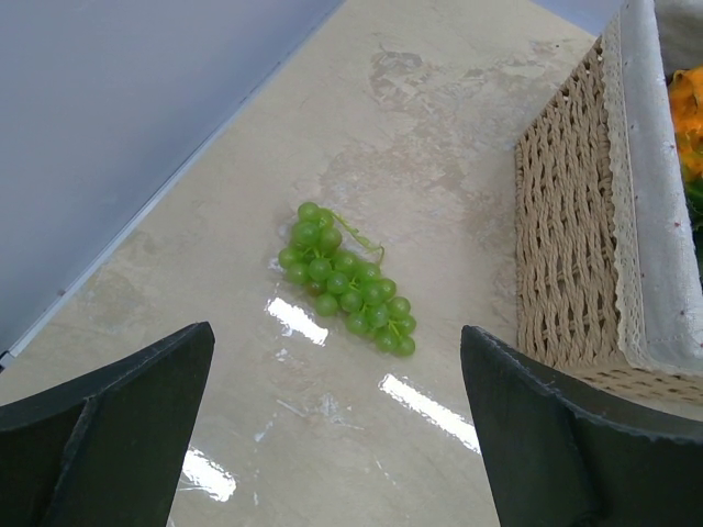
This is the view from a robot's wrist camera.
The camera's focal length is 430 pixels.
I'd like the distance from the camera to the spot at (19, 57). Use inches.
roughly 10.0 inches
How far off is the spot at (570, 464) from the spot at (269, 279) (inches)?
roughly 12.7 inches
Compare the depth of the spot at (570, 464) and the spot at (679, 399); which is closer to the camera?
the spot at (570, 464)
